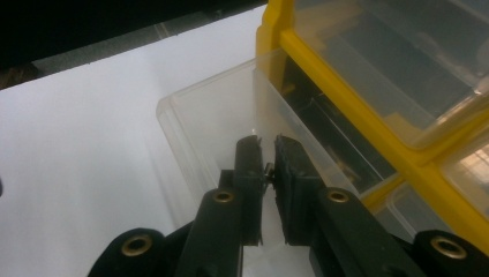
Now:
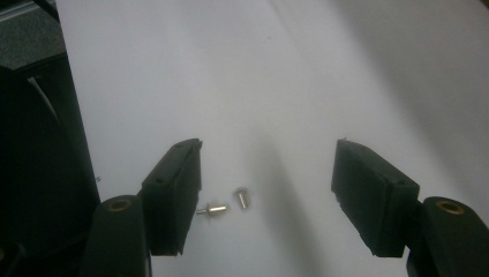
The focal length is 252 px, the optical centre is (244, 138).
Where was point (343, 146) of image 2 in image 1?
on the gripper
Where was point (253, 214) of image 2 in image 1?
out of view
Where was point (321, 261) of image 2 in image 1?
out of view
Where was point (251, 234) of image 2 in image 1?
out of view
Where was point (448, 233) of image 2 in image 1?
on the gripper
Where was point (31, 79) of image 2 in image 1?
out of view
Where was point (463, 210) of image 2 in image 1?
on the gripper
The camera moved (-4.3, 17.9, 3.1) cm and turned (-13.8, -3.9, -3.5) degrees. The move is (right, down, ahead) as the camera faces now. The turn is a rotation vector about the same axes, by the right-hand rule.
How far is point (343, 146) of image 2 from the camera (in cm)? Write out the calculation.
Match in image 1: it moves with the camera, so can't triangulate
Estimated depth ≈ 9.6 cm
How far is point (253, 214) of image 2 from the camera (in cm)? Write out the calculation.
Match in image 1: out of view, so can't triangulate
Estimated depth ≈ 14.6 cm
